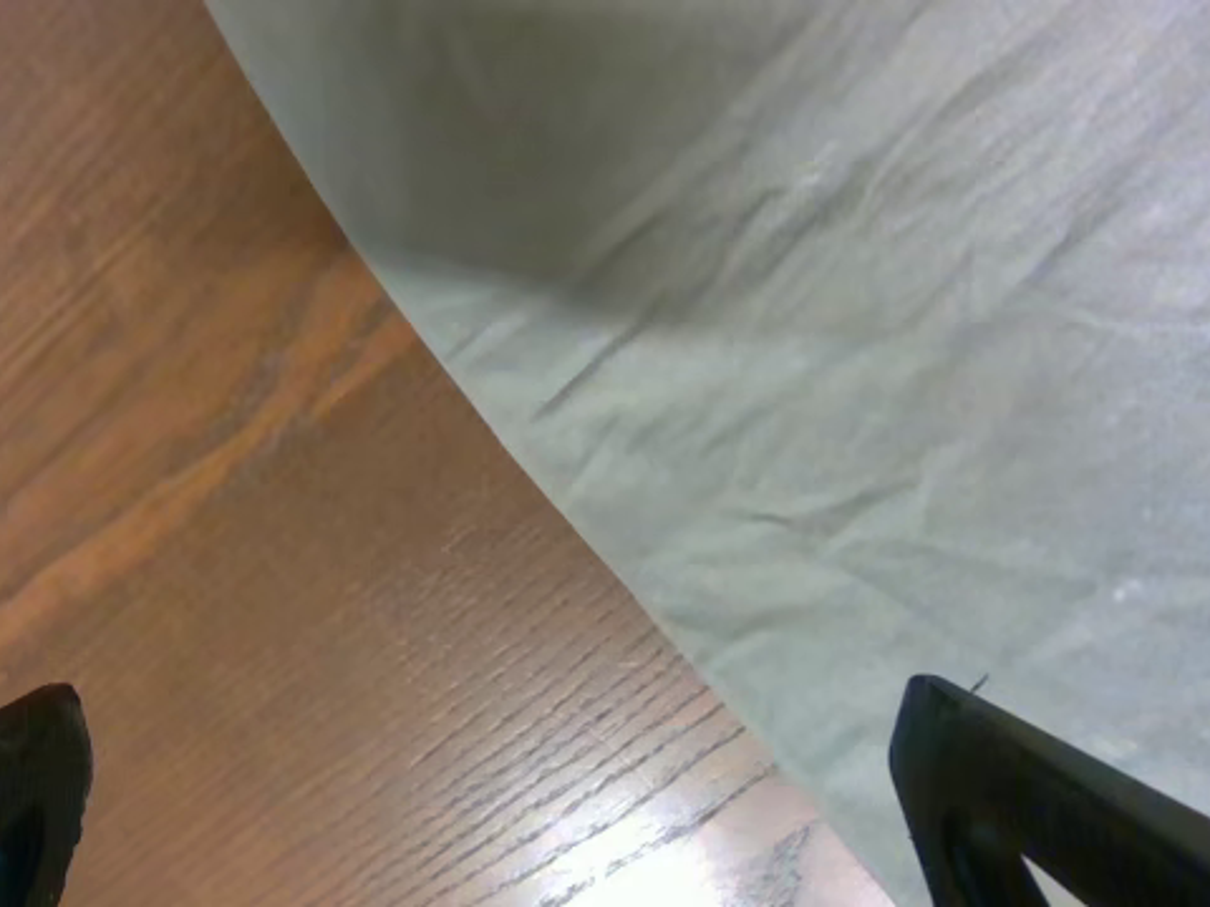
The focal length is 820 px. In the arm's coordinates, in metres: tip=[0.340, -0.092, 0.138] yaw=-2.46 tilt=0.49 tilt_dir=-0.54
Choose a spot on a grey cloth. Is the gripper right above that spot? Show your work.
Grey cloth: pixel (835, 263)
Going straight down, the gripper lands at: (577, 583)
Offset right in the picture ≈ 0.068 m
Offset up in the picture ≈ 0.087 m
Picture right, in the arm's axes = (cos(yaw), sin(yaw)) = (cos(-2.46), sin(-2.46)) = (-0.777, -0.630)
Picture up, in the arm's axes = (-sin(yaw), cos(yaw)) = (0.630, -0.777)
Move = offset right × picture right + offset up × picture up = 0.068 × (-0.777, -0.630) + 0.087 × (0.630, -0.777) = (0.002, -0.110) m
Goal = tip + move = (0.340, -0.092) + (0.002, -0.110) = (0.342, -0.202) m
Length of the move = √(0.002² + (-0.110)²) = 0.110 m
Lined up (within 0.02 m)? 0.110 ≥ 0.02, so no
